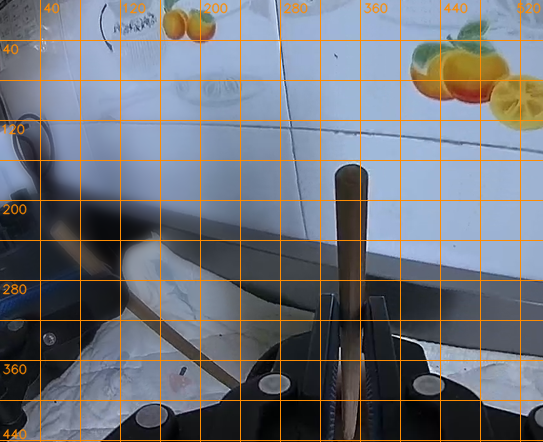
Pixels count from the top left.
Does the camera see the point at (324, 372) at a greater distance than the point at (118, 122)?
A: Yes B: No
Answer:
B
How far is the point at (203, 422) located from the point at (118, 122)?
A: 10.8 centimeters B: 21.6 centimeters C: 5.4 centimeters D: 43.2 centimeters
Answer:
D
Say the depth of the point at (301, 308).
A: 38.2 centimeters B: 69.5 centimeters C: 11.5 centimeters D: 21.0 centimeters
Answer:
A
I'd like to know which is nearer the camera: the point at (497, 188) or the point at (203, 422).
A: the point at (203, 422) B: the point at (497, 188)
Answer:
A
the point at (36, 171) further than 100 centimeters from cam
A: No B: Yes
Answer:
A
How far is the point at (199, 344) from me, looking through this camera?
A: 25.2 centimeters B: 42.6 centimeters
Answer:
B
